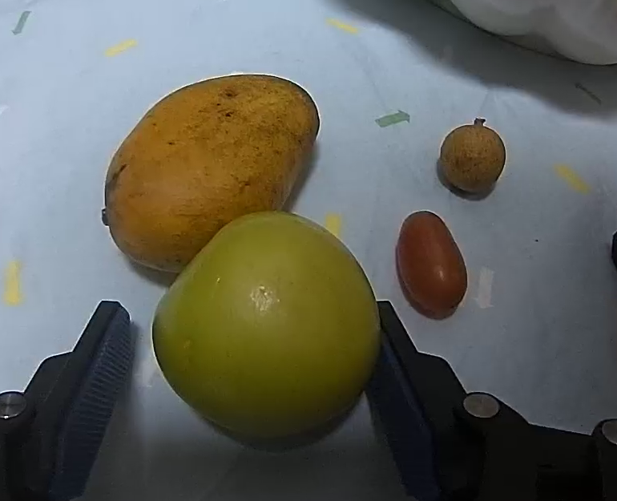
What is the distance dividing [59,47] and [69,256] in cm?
11.0

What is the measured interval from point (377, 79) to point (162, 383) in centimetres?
13.7

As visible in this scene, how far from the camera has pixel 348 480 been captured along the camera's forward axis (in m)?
0.109

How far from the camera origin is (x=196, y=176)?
113mm

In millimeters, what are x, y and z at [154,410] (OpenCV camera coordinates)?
(-37, 41, 114)

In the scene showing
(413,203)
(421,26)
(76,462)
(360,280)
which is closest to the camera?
(76,462)

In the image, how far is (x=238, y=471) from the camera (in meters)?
0.108

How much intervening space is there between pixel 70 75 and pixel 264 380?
156 mm

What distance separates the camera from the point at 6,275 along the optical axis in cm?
12.7

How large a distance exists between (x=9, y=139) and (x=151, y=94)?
0.058m

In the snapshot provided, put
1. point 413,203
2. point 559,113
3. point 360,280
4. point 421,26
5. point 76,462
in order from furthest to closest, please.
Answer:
point 421,26, point 559,113, point 413,203, point 360,280, point 76,462

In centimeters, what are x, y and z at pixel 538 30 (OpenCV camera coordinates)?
(9.7, -8.5, 17.1)

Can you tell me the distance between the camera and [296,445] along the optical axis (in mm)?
113

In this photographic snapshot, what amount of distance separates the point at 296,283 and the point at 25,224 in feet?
0.325

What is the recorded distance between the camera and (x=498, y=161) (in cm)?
14.9

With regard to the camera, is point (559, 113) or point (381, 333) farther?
point (559, 113)

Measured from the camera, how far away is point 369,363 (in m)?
0.099

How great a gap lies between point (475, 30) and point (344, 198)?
124 millimetres

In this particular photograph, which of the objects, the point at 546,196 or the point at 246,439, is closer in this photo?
the point at 246,439

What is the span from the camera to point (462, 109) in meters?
0.180

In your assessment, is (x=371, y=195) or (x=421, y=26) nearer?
(x=371, y=195)

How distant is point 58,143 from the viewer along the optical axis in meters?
0.155

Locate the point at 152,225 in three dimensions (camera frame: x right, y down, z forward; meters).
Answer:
(-0.036, -0.005, 0.111)
